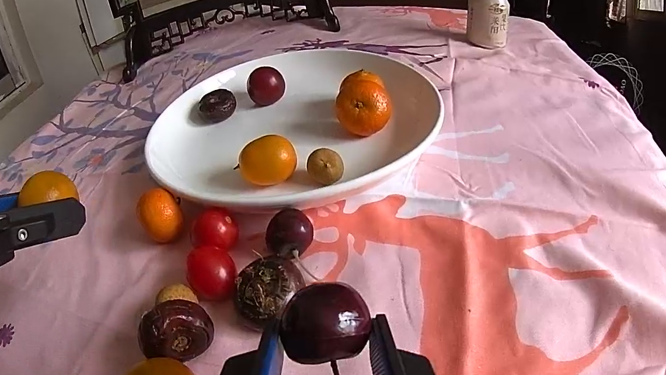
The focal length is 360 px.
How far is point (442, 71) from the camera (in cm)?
37.2
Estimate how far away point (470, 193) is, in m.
0.240
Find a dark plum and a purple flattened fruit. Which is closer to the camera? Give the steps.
Dark plum: at (289, 231), depth ≈ 20.1 cm
Purple flattened fruit: at (175, 332), depth ≈ 15.6 cm
Comparison: 15.6 < 20.1
Closer to the camera: purple flattened fruit
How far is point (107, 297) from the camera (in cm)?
20.8
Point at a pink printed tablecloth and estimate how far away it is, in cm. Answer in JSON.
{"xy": [539, 216], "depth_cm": 21.6}
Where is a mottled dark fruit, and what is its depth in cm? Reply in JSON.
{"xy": [267, 290], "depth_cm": 17.8}
